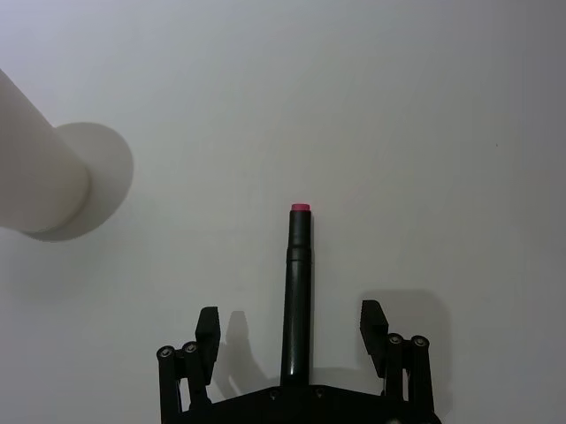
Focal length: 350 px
Operator: From where the camera stands, is the spot at (494, 206) or the spot at (313, 69) closer?
Robot: spot at (494, 206)
Operator: From where the camera stands, is the white table @ (461, 132) or the spot at (29, 157) closer?
Robot: spot at (29, 157)
Operator: From where the camera stands, is the spot at (562, 287) or the spot at (117, 71) closer?
Robot: spot at (562, 287)
Operator: What's the straight distance from the white table @ (461, 132) over to the spot at (562, 287), in inches? Number only.
Robot: 4.9
